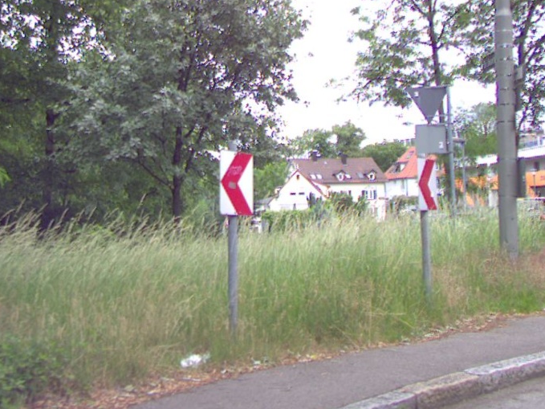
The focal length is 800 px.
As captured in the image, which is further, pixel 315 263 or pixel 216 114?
pixel 216 114

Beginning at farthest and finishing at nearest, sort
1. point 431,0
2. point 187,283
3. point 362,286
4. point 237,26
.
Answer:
point 431,0 > point 237,26 > point 362,286 > point 187,283

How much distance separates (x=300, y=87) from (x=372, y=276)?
852 cm

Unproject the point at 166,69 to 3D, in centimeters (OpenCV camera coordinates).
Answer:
(-193, -237, 1440)

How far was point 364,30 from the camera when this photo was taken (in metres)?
40.1

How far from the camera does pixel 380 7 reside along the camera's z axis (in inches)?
1540

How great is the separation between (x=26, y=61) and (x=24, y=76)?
1.30ft

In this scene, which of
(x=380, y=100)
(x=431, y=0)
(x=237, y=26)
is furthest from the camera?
(x=380, y=100)

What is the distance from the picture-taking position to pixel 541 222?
13.9m

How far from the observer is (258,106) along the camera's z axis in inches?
677

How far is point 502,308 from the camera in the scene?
29.5 feet

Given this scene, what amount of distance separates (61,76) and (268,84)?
14.4ft

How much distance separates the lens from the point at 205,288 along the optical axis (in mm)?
7891

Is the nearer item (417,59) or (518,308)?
(518,308)

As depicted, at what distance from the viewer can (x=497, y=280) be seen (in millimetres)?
9703

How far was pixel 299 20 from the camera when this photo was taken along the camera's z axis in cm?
1466

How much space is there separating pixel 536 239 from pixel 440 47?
2754 centimetres

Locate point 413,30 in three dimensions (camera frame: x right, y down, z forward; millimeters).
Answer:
(6139, -7494, 37106)

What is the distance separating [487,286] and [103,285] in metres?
4.48

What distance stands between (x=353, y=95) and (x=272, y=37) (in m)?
26.9

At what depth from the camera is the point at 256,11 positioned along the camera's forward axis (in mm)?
14869

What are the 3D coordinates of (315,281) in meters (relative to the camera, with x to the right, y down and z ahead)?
(0.36, 0.66, 7.46)

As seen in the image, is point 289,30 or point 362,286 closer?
point 362,286
